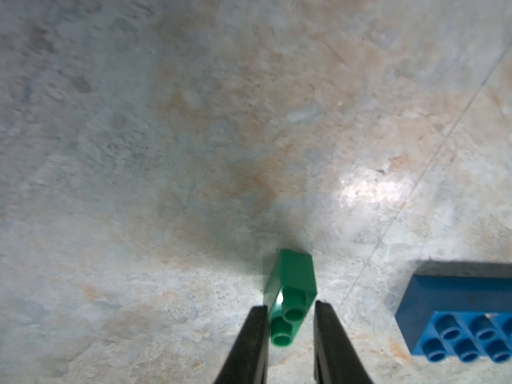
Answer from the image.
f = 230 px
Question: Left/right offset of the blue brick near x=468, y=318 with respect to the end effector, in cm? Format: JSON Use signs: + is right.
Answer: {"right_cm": 7.8}

